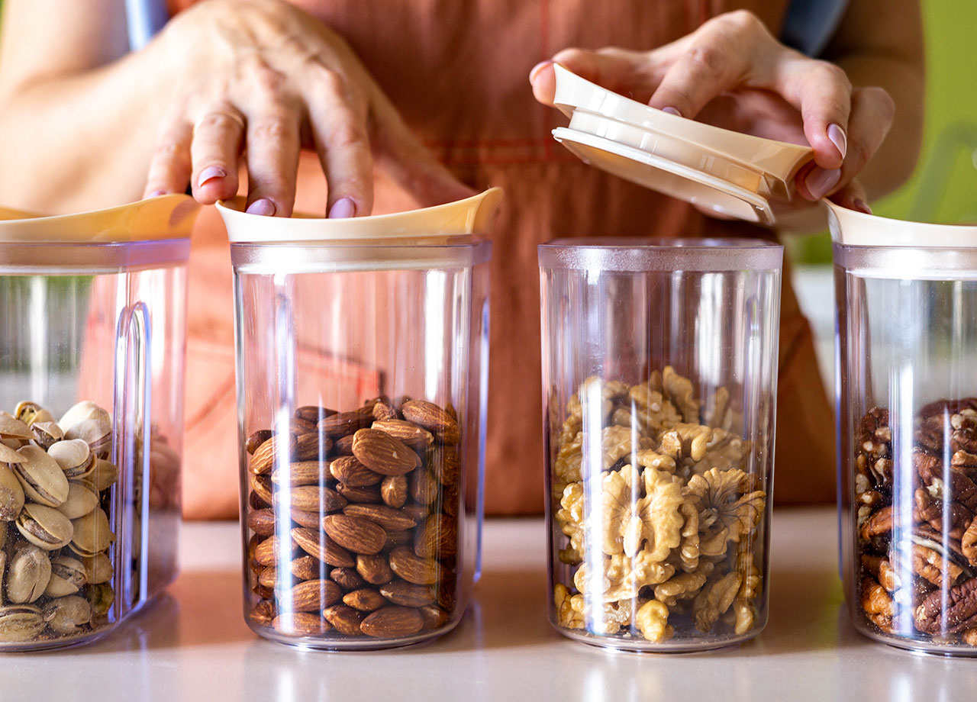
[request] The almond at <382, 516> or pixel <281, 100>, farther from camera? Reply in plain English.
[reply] The farther one is pixel <281, 100>.
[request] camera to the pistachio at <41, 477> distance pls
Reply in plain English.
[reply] The depth is 49.7 centimetres.
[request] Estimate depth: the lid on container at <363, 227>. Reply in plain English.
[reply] Approximately 49.4 centimetres.
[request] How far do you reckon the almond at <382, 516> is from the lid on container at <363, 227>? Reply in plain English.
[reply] It comes to 9.5 centimetres.
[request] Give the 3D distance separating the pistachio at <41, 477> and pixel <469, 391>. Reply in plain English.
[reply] About 14.9 centimetres, straight-line.
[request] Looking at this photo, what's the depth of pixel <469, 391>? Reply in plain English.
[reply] Roughly 54.0 centimetres from the viewpoint.
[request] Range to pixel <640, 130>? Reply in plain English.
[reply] Looks like 49.3 centimetres.
